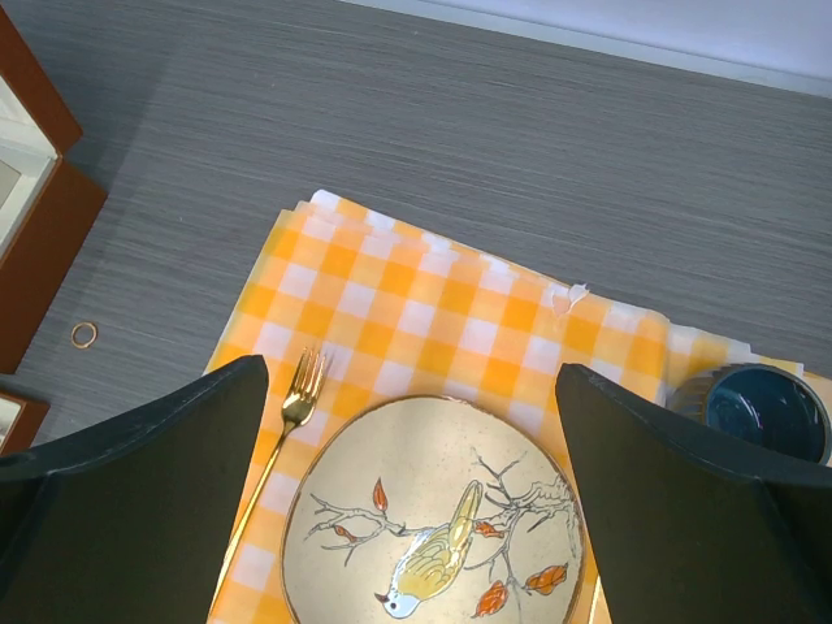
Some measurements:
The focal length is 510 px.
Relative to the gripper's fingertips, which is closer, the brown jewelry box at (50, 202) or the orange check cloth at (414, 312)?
orange check cloth

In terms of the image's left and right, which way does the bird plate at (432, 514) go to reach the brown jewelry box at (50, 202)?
left

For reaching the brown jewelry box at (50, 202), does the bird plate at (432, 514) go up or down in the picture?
up

